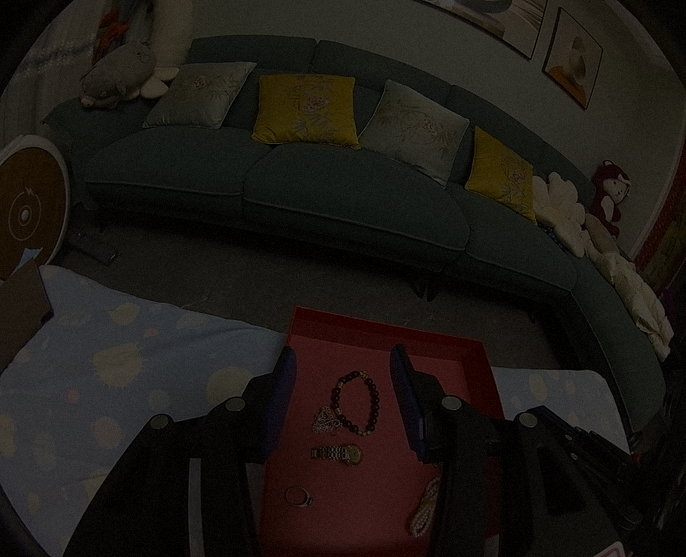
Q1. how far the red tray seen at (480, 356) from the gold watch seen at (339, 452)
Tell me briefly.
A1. Somewhere around 21.1 centimeters.

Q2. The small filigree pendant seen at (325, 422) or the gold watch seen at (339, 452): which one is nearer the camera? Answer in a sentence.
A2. The gold watch is in front.

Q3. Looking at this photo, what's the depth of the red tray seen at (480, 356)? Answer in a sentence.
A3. Its depth is about 30.0 centimeters.

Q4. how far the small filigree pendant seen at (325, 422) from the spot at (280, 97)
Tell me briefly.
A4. Just about 108.8 centimeters.

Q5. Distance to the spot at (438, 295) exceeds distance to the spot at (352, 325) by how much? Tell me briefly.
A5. By about 79.4 centimeters.

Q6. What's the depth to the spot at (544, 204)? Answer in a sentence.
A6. It's about 108.6 centimeters away.

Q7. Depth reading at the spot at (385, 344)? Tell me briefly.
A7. Close to 30.9 centimeters.

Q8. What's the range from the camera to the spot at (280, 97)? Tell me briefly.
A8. Depth: 82.8 centimeters.

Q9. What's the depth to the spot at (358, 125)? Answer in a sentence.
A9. It's about 97.9 centimeters away.

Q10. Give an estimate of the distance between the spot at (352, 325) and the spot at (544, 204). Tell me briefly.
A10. Around 142.1 centimeters, point to point.

